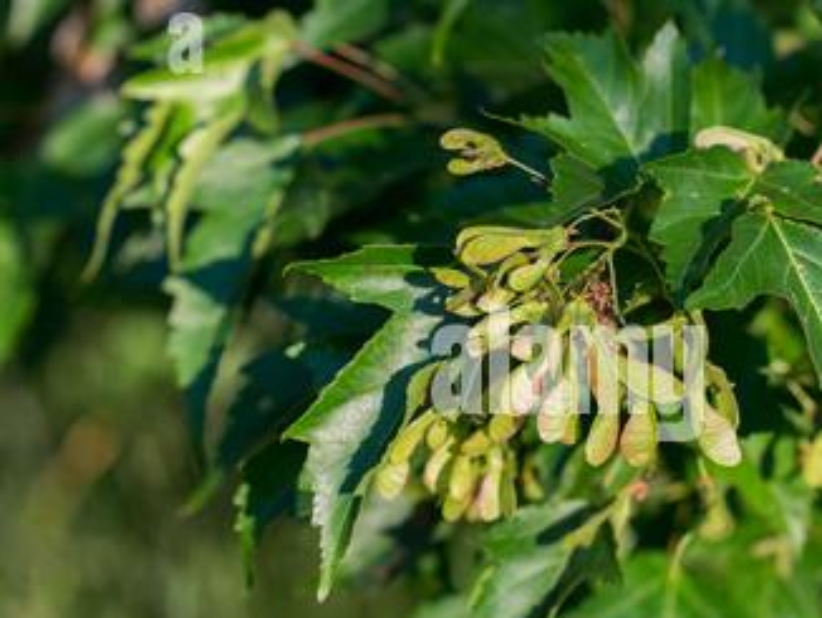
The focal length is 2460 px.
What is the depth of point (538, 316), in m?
0.44
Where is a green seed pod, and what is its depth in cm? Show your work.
Location: (505, 243)
Opposite edges: (457, 248), (566, 235)
Size in the image = sqrt((566 - 457)**2 + (248 - 235)**2) = 110 px
Real size ~ 2.0 cm
Distance = focal length * real size / size in the image = 2460 * 2.0 / 110 = 44.7 cm
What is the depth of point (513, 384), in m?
0.43
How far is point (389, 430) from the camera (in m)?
0.46
